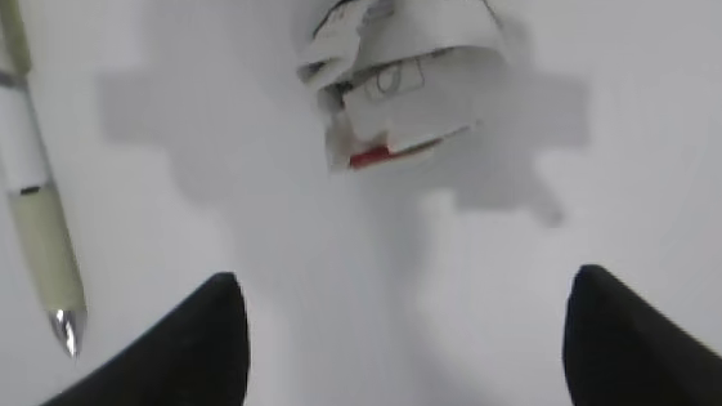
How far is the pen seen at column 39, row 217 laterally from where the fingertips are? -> Left by 10.8 centimetres
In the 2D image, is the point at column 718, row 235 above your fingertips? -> Yes
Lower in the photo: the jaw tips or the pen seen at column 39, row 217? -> The jaw tips
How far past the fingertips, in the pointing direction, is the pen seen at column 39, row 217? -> 7.2 centimetres
